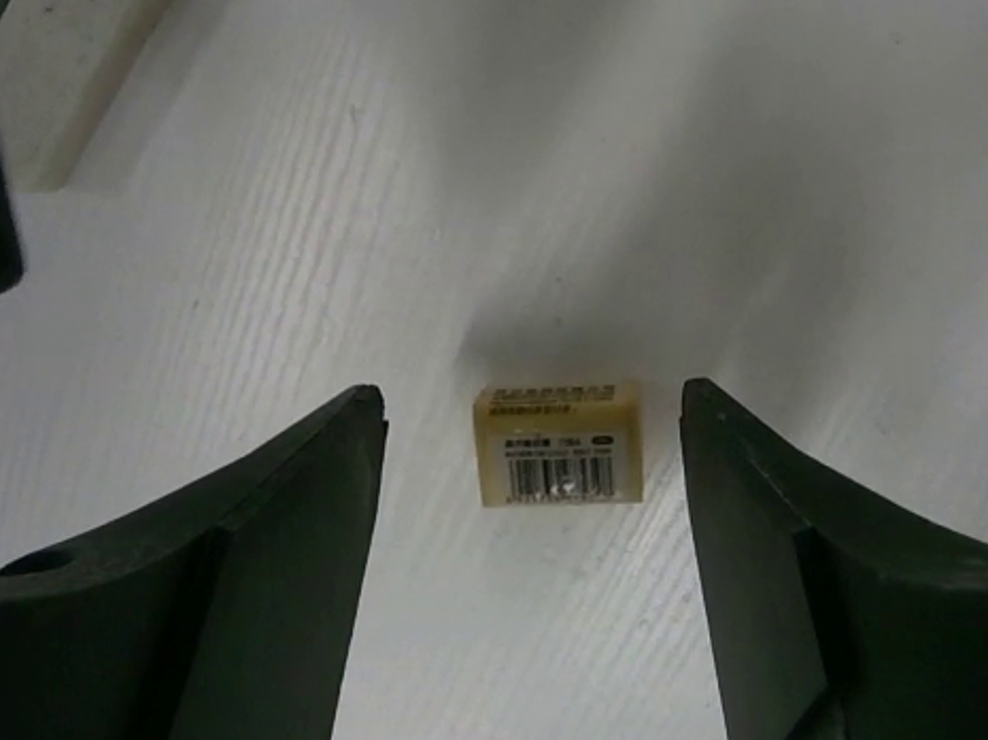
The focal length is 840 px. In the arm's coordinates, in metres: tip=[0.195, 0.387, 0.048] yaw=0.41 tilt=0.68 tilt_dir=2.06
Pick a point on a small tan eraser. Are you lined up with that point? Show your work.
Small tan eraser: at (553, 445)
Spot straight below the gripper: (543, 366)
Offset right in the image ≈ 0.002 m
Offset up in the image ≈ -0.012 m
Image right, in the arm's axes = (cos(yaw), sin(yaw)) = (cos(0.41), sin(0.41)) = (0.917, 0.399)
Image up, in the arm's axes = (-sin(yaw), cos(yaw)) = (-0.399, 0.917)
Move = offset right × image right + offset up × image up = 0.002 × (0.917, 0.399) + (-0.012) × (-0.399, 0.917) = (0.007, -0.010) m
New position = tip + move = (0.195, 0.387) + (0.007, -0.010) = (0.202, 0.377) m
Length of the move = √(0.007² + (-0.010)²) = 0.012 m
Lined up (within 0.02 m)? 0.012 < 0.02, so yes
